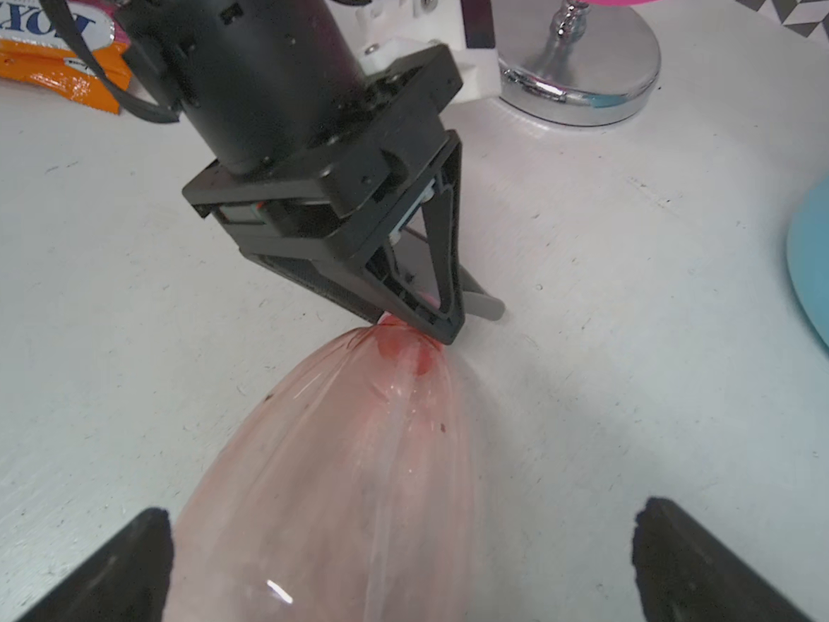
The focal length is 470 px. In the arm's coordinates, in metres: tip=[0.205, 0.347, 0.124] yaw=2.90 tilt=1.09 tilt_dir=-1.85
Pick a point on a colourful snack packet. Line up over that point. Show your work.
Colourful snack packet: at (29, 25)
Going straight down, the gripper lands at: (361, 565)
Gap right in the picture ≈ -0.213 m
Gap up in the picture ≈ 0.254 m
Picture right, in the arm's axes = (cos(yaw), sin(yaw)) = (cos(2.90), sin(2.90)) = (-0.971, 0.239)
Picture up, in the arm's axes = (-sin(yaw), cos(yaw)) = (-0.239, -0.971)
Move = gap right × picture right + gap up × picture up = -0.213 × (-0.971, 0.239) + 0.254 × (-0.239, -0.971) = (0.146, -0.298) m
Goal = tip + move = (0.205, 0.347) + (0.146, -0.298) = (0.351, 0.049) m
Distance to move = √(0.146² + (-0.298)²) = 0.332 m
Lined up before moving (within 0.02 m)? 0.332 ≥ 0.02, so no
